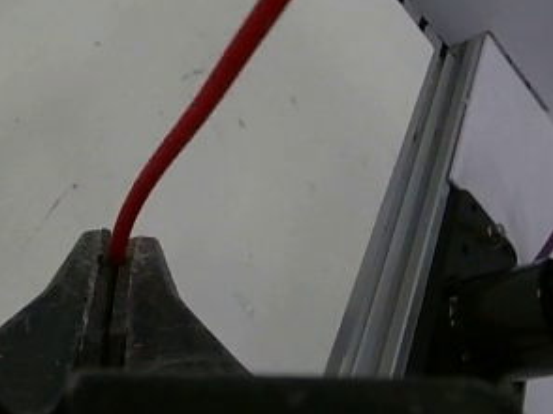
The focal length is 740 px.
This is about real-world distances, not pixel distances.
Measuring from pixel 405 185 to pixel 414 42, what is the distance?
0.429ft

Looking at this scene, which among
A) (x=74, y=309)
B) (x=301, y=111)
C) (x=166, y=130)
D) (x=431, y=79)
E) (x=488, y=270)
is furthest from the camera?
(x=431, y=79)

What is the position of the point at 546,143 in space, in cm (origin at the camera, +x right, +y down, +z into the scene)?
(22.6, -5.5, 67.3)

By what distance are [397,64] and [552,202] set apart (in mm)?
201

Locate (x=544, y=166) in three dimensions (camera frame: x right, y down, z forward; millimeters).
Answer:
(218, -35, 654)

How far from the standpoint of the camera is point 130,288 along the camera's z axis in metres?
0.11

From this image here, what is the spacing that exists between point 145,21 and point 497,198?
32.1 centimetres

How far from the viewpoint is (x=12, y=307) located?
0.838ft

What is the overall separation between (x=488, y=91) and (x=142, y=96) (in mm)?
368

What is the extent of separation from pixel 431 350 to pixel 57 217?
0.796 ft

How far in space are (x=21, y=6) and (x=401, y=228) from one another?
26.8cm

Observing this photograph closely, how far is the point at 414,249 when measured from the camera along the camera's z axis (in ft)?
1.54

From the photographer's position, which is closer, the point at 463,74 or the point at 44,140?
the point at 44,140

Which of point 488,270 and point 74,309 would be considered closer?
point 74,309

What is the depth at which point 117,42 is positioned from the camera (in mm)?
334

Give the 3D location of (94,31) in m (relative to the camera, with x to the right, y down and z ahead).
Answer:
(-0.082, -0.080, 0.326)

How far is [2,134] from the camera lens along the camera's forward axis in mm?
273

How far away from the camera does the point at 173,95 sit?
1.153ft

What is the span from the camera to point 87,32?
322mm

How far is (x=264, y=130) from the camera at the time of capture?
1.298 feet

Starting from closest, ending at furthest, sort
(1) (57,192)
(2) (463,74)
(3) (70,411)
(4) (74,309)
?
(3) (70,411) < (4) (74,309) < (1) (57,192) < (2) (463,74)

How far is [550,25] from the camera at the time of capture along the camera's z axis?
63.6 centimetres

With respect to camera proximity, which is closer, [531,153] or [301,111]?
[301,111]
